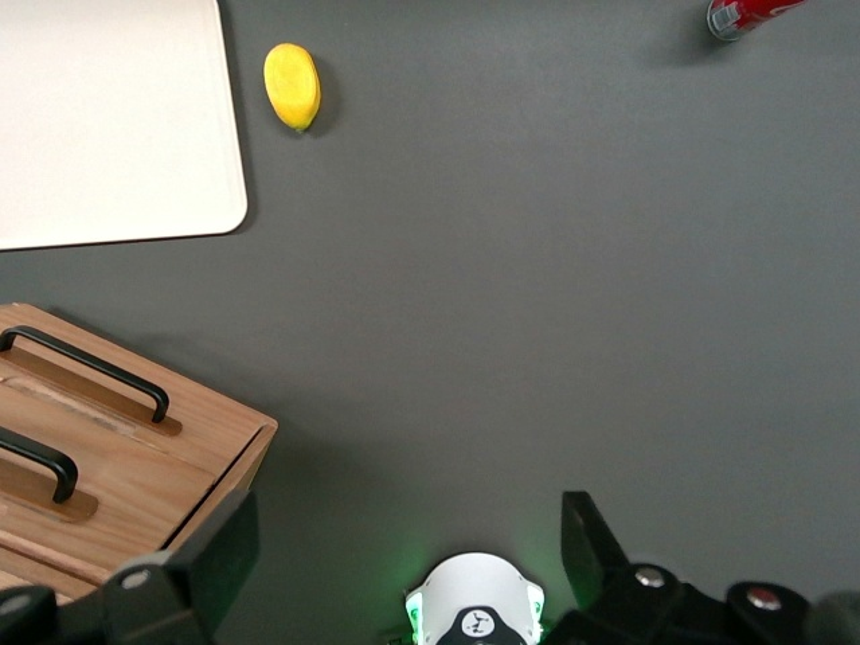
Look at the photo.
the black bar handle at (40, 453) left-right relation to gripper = left
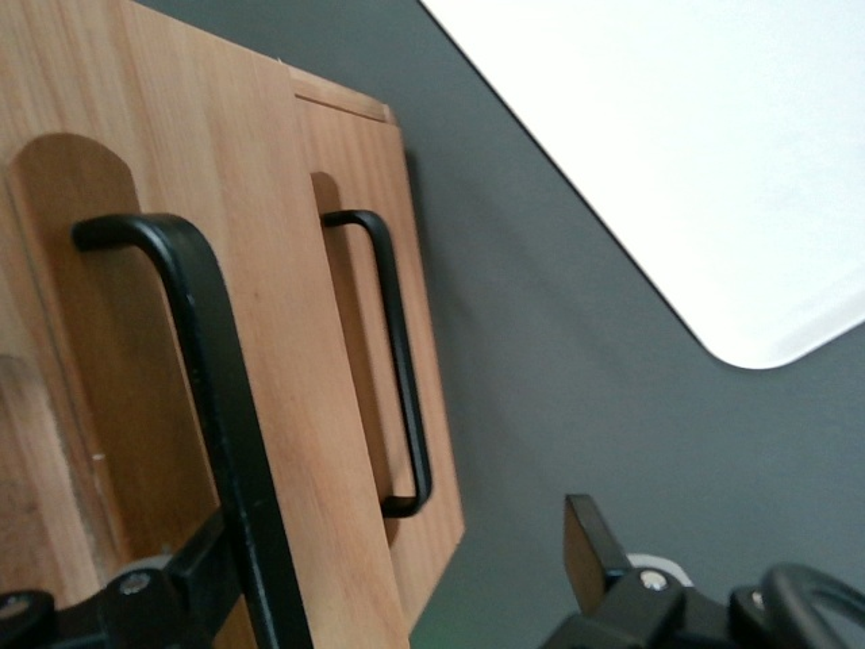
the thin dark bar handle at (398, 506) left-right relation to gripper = left
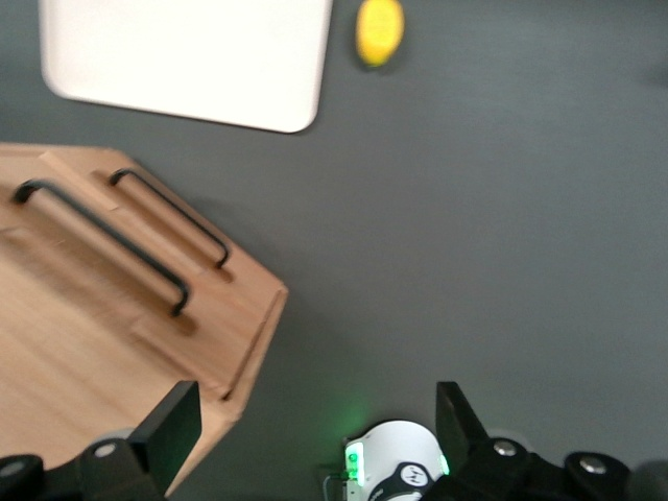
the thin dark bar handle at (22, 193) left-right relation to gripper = left
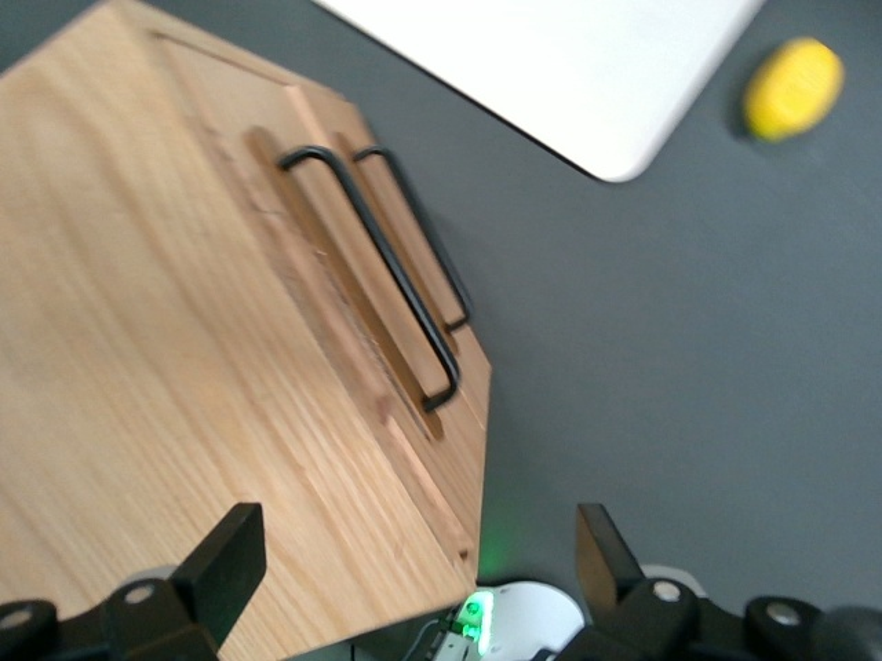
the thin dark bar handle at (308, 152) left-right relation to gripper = left
